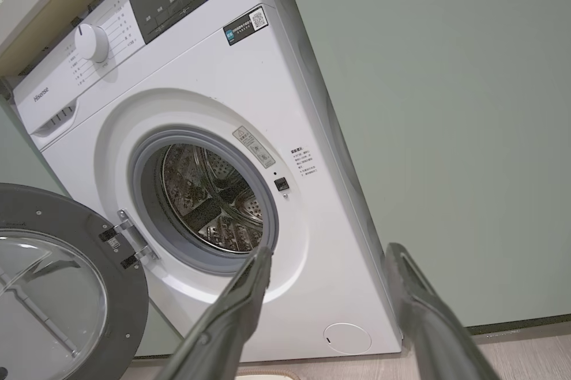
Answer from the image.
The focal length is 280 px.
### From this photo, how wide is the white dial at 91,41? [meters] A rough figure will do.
about 0.06 meters

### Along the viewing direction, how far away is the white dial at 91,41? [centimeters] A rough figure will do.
about 43 centimeters

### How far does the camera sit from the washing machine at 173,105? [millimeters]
about 480 millimeters

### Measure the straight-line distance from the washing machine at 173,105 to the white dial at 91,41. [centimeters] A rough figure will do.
about 15 centimeters

